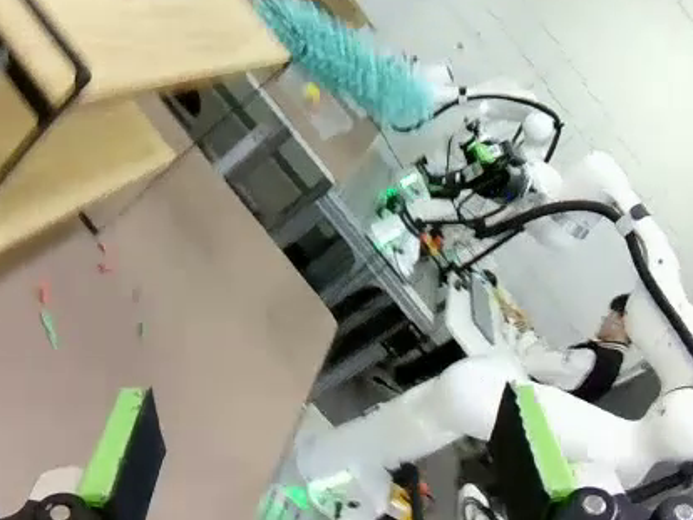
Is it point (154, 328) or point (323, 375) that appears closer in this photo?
point (154, 328)

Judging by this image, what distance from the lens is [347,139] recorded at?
86.09 inches

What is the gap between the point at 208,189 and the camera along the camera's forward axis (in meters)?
1.020

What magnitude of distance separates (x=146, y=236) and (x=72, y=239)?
13.8 cm

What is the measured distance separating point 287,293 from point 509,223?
15.63 inches

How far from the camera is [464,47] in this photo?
3262 millimetres

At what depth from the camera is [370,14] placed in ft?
10.777

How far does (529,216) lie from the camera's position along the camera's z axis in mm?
952

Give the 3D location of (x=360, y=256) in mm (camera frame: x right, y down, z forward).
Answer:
(49, -11, 2049)

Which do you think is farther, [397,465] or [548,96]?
[548,96]

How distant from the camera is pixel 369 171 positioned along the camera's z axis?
244.4cm

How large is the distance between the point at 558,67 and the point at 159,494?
325.1 centimetres

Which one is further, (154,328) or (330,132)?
(330,132)

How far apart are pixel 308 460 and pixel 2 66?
893 millimetres

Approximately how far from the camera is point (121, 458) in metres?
0.108

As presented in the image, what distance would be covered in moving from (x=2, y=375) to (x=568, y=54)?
335.0 centimetres

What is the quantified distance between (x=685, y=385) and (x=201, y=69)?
851 mm

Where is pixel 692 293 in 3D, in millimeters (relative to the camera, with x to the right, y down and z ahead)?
(2252, 242, 3519)

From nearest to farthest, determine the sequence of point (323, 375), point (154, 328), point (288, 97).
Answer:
point (154, 328)
point (288, 97)
point (323, 375)

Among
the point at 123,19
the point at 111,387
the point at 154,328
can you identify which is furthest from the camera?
the point at 154,328

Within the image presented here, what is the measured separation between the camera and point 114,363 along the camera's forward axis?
0.635 m

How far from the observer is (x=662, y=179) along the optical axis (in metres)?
3.303

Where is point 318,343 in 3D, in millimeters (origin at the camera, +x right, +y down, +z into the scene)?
(-46, 145, 1042)
